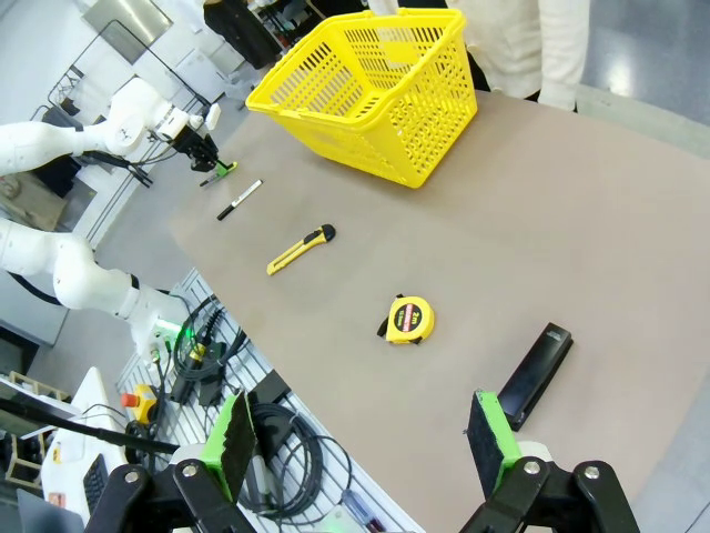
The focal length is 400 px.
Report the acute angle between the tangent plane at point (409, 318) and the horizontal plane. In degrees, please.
1°
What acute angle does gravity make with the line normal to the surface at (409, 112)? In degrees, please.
86°
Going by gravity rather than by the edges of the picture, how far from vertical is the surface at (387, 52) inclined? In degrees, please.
8°
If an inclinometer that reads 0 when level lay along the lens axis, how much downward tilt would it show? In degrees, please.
48°
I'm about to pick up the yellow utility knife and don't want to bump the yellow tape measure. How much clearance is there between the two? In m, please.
0.194 metres
